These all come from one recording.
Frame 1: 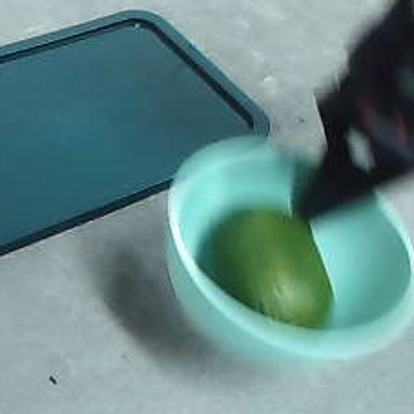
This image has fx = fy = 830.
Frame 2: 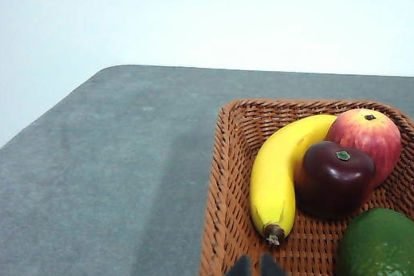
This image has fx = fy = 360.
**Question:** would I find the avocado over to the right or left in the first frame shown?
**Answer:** right

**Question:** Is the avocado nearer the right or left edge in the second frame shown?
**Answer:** right

